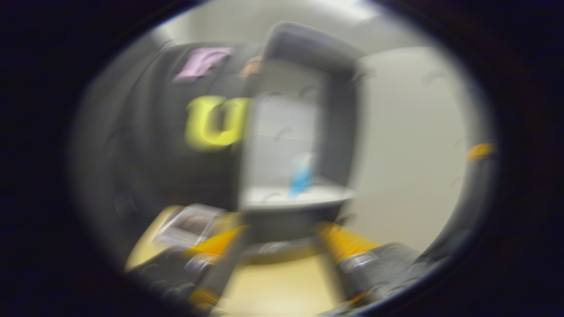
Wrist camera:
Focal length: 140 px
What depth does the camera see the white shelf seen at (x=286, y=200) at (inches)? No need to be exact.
16 in
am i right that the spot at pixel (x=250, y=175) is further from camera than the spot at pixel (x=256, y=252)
yes
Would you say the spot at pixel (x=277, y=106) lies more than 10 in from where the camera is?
yes
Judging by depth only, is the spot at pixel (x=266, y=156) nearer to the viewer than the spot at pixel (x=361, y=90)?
no
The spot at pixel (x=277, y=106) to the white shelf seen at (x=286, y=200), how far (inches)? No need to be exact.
19 in
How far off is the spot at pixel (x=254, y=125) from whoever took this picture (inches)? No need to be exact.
24 in
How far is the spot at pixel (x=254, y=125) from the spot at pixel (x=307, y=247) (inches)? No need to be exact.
25 in
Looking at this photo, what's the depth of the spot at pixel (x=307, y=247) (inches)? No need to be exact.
18 in
